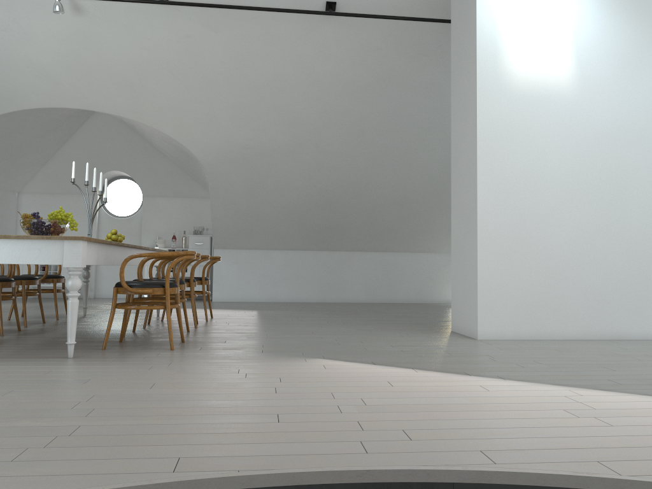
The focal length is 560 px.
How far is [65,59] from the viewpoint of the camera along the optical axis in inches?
270

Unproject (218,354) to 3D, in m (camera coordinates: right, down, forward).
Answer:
(-0.75, 0.89, 3.93)

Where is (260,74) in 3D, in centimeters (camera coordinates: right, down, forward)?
(-83, -195, 716)

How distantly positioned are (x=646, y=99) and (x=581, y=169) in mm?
960

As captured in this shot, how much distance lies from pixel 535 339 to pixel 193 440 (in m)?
3.86

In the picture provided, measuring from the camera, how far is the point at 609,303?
516 cm

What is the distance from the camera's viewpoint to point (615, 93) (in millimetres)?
5313

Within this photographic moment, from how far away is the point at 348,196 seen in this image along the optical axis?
898 centimetres

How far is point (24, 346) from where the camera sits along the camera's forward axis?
4.18 m

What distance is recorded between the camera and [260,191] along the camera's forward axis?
878cm

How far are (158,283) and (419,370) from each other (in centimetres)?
200

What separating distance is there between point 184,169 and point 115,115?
234cm

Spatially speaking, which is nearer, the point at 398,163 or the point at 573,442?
the point at 573,442

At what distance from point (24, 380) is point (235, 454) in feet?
5.63

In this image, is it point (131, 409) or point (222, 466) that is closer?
point (222, 466)

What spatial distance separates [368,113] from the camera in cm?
774

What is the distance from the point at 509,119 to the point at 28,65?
5670 millimetres

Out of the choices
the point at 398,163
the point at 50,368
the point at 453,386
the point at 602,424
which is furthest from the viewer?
the point at 398,163

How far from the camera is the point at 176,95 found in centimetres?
734

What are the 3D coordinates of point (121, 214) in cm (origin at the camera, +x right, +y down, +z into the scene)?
(-1604, -104, 4423)

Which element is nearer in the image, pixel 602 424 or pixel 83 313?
pixel 602 424

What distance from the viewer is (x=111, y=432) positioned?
2086 millimetres

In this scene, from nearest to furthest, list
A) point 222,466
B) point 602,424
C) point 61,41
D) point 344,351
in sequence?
point 222,466
point 602,424
point 344,351
point 61,41
